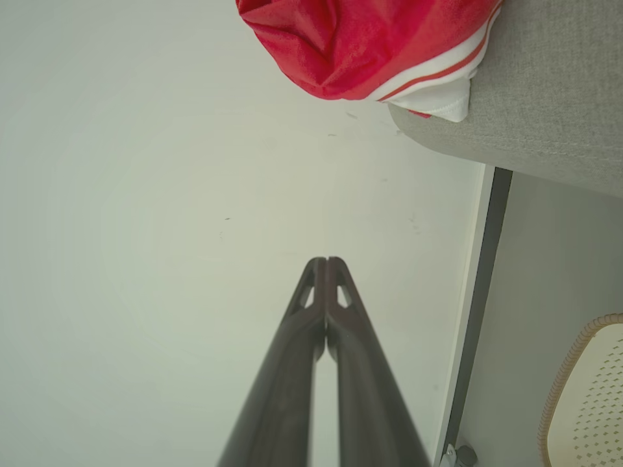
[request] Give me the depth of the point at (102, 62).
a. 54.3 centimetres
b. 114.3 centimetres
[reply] a
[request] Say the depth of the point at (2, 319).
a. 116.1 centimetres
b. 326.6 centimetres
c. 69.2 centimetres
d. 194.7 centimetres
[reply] c
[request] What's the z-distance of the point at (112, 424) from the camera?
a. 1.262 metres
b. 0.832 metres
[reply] b
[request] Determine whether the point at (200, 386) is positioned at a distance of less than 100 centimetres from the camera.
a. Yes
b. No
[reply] a
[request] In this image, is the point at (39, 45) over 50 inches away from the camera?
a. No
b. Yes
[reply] a
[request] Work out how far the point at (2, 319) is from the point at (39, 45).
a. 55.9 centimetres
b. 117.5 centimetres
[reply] a
